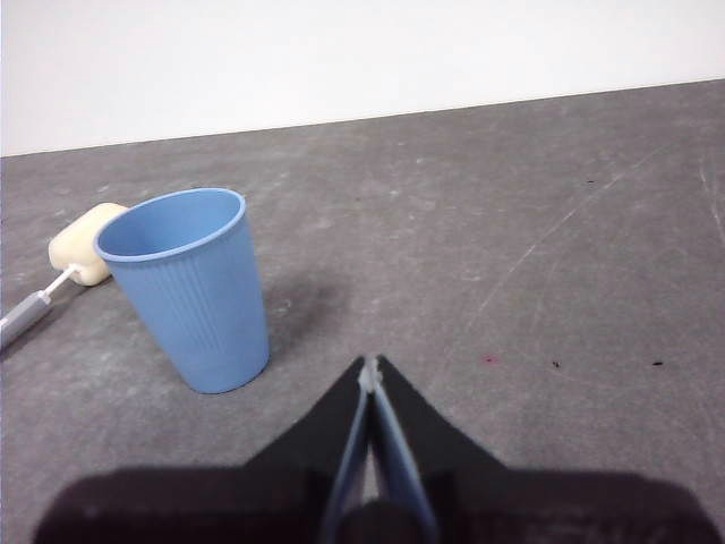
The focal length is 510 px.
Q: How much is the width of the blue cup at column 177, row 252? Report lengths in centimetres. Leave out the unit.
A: 7.0
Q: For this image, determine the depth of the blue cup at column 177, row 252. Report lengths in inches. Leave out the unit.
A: 9.8
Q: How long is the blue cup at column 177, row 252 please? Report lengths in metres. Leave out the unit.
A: 0.121
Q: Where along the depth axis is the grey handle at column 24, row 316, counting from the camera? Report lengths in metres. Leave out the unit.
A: 0.395
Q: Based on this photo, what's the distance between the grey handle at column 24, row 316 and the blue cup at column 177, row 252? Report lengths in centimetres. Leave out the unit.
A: 23.1
